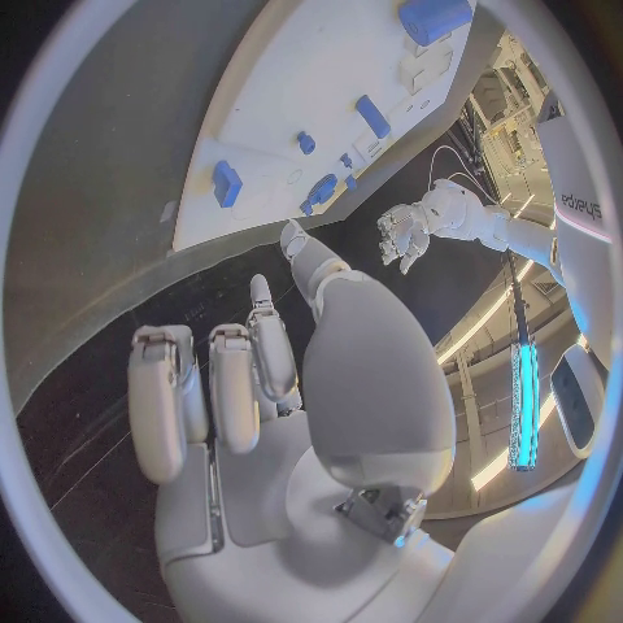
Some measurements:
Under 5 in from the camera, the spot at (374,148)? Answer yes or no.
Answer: No
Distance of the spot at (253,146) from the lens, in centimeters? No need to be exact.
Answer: 12 cm
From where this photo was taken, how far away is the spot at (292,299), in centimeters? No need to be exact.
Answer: 101 cm
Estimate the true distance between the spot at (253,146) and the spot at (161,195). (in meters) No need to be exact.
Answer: 0.08 m
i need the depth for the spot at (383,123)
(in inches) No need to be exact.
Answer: 5 in
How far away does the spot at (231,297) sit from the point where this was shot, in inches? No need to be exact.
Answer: 30 in
